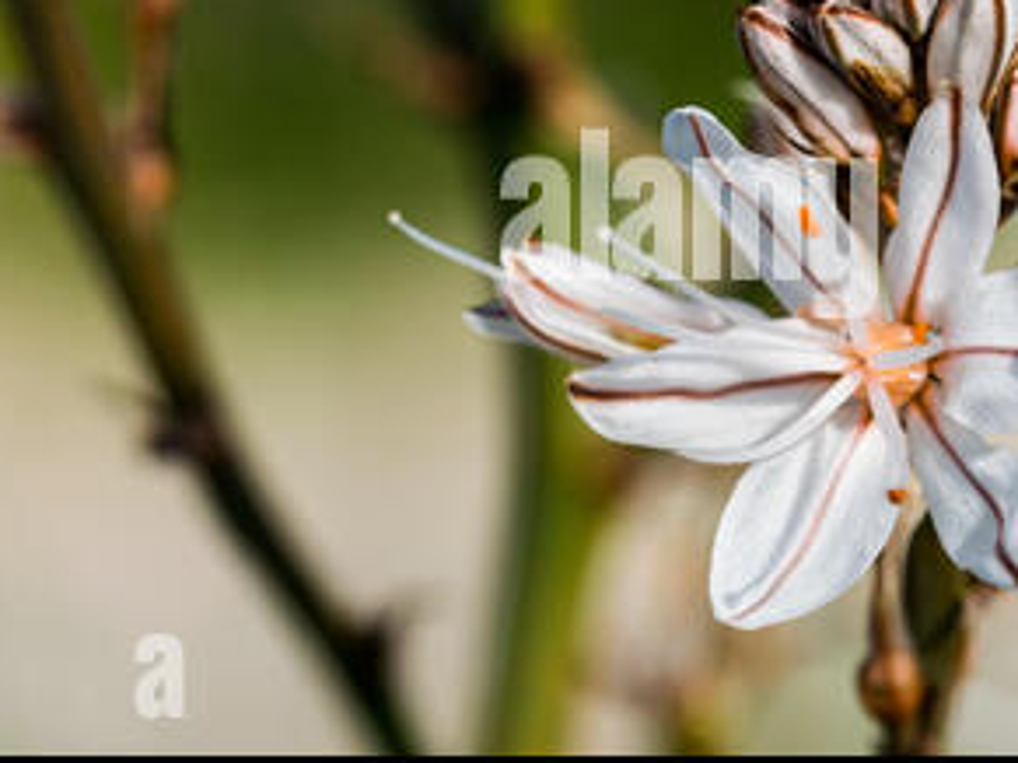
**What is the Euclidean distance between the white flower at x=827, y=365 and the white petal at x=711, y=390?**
0.8 cm.

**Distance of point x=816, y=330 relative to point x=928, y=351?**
0.9 cm.

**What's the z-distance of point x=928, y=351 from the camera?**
18.8 cm.

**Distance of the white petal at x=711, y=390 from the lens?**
18.9 cm.

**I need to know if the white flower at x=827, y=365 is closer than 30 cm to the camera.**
Yes.

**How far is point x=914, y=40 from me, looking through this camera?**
19.0 cm.

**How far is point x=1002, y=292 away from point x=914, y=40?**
1.7 cm.

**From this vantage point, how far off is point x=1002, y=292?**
18.7 cm.

